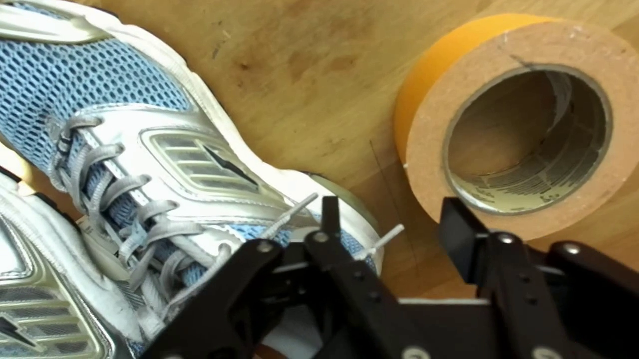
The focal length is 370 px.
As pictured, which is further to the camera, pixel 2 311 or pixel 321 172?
pixel 321 172

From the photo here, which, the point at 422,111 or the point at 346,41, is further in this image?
the point at 346,41

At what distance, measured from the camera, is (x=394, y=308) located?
3.28 inches

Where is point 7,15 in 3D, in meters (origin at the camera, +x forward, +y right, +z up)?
(0.160, -0.137, 0.072)

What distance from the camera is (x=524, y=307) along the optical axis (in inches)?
3.33

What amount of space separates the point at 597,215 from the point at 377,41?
19.9 centimetres

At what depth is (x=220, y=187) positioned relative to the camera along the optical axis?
163 millimetres

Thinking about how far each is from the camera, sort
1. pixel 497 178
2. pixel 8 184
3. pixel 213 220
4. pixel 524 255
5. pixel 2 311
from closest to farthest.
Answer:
1. pixel 524 255
2. pixel 213 220
3. pixel 2 311
4. pixel 8 184
5. pixel 497 178

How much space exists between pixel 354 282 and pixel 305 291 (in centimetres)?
3.1

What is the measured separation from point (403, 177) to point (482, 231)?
11.7cm

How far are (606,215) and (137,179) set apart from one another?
297mm

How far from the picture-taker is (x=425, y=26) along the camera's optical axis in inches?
8.01

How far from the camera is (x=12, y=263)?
179 millimetres

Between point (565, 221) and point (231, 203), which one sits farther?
point (565, 221)

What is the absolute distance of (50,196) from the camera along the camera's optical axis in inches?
8.25

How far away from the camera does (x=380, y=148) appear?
0.782 ft

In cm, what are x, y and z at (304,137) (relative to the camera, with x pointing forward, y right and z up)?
(23.6, -1.1, 2.8)

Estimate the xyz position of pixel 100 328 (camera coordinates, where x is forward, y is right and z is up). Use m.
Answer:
(0.193, -0.117, -0.078)

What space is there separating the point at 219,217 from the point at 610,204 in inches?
10.31

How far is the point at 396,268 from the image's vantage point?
285 millimetres

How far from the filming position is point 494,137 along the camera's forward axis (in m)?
0.232

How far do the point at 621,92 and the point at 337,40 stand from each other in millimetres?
141

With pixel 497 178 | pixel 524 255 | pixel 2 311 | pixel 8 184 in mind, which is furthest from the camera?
pixel 497 178
